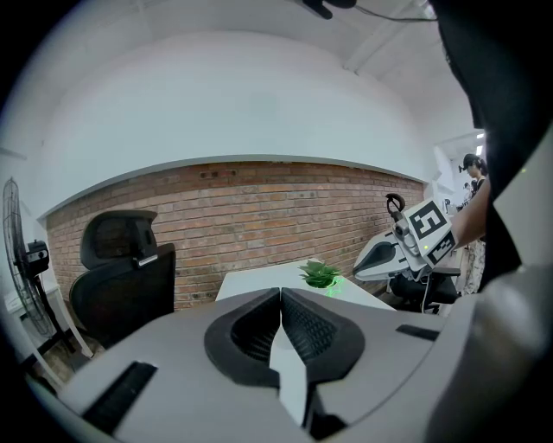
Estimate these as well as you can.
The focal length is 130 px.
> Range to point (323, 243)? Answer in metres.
0.976
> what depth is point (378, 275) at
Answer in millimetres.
194
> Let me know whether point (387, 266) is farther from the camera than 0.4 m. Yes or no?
no
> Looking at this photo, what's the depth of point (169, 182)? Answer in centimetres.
67.5
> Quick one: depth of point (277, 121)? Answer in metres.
0.702
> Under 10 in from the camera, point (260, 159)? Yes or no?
no
